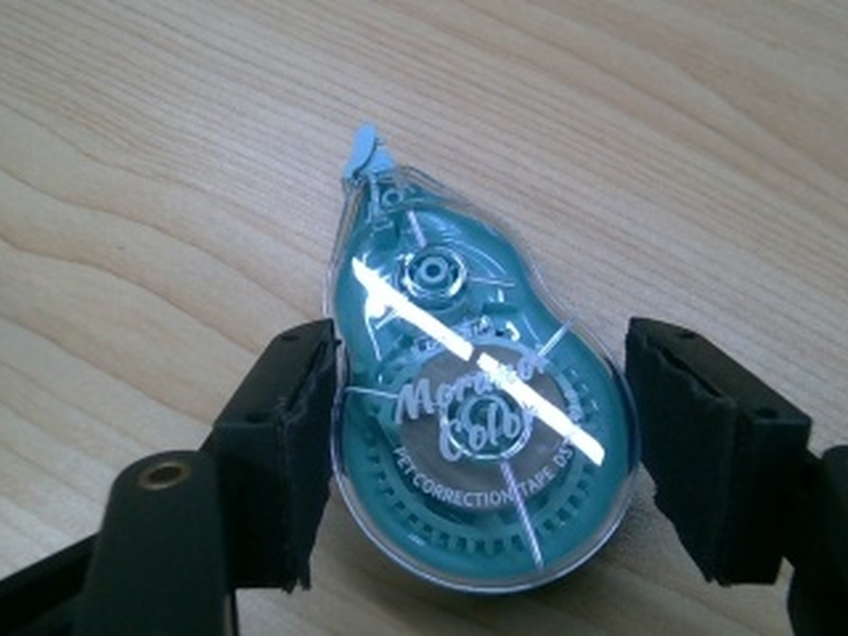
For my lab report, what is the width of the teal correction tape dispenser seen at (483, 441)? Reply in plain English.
The teal correction tape dispenser seen at (483, 441) has a width of 4.0 centimetres.
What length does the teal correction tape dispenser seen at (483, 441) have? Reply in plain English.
Judging from the image, the teal correction tape dispenser seen at (483, 441) is about 5.8 centimetres long.
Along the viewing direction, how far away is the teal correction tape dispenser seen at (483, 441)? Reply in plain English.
The depth of the teal correction tape dispenser seen at (483, 441) is 8.0 centimetres.
